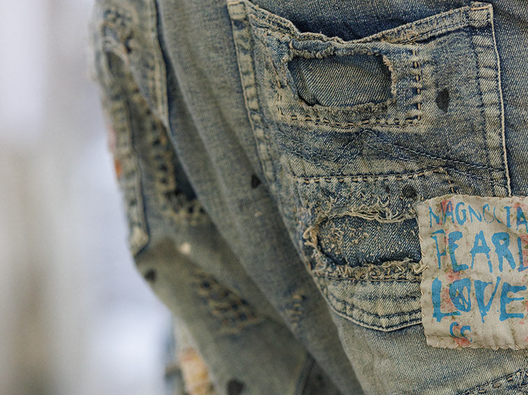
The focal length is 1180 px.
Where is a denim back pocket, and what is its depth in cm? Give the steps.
Position in the image: (372, 143)
Opposite edges: (372, 35), (372, 327)
Apparent size = 327 - 35 = 292 px
Physical size ≈ 16.9 cm
Distance = focal length · physical size / apparent size = 1180 · 16.9 / 292 = 68.3 cm
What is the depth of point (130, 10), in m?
0.761
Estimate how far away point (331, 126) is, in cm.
68.6
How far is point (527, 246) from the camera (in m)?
0.659
